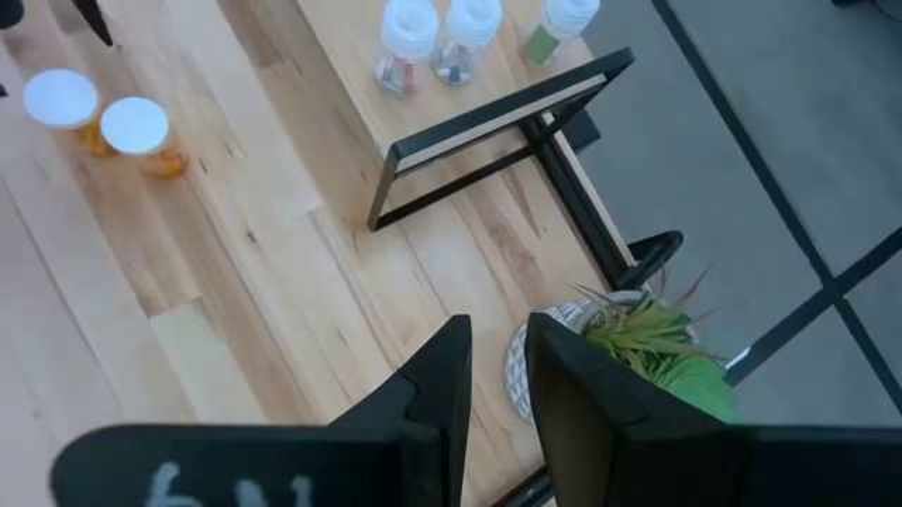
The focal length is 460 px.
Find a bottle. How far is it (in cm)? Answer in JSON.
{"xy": [461, 48], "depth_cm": 29.5}
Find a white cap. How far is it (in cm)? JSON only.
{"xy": [61, 96], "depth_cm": 33.5}
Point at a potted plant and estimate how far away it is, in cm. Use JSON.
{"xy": [637, 326], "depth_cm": 31.9}
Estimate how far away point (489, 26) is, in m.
0.28
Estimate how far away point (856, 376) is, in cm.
153.7
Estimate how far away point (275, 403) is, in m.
0.39
